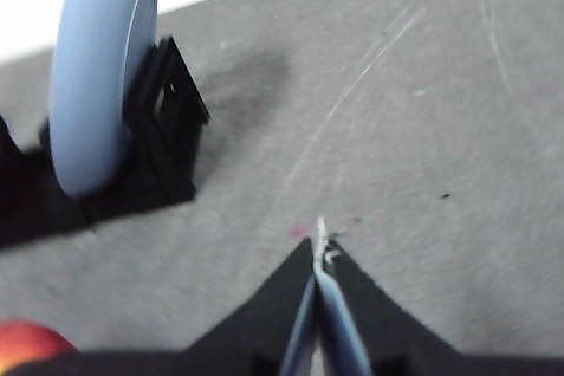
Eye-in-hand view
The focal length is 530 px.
What side-to-side motion aligns the claw with the blue plate at (97, 44)? (in mm) -> Left by 123 millimeters
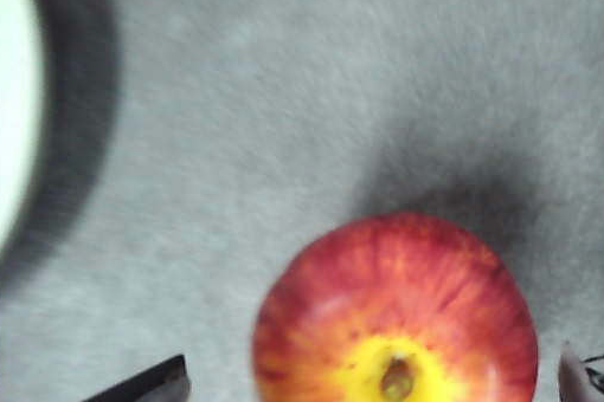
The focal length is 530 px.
What side-to-side motion aligns the claw with the apple at (394, 357)? (in mm) -> Right by 3 millimeters
